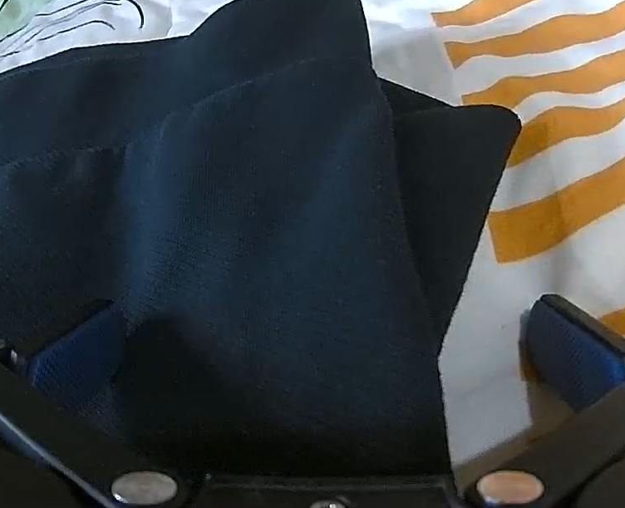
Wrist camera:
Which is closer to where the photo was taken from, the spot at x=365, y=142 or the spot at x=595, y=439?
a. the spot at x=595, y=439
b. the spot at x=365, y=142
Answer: a. the spot at x=595, y=439
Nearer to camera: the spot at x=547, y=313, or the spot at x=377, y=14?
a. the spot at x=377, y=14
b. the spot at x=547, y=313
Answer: b. the spot at x=547, y=313
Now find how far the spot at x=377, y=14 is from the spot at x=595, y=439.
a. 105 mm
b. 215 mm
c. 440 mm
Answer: b. 215 mm
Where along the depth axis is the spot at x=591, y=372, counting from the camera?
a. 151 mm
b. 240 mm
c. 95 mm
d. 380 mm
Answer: c. 95 mm
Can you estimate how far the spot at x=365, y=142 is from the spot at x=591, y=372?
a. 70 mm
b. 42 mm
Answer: a. 70 mm
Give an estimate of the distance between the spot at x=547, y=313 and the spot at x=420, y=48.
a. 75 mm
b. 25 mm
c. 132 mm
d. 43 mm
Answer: c. 132 mm
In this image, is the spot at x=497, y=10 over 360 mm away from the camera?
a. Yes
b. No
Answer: b. No
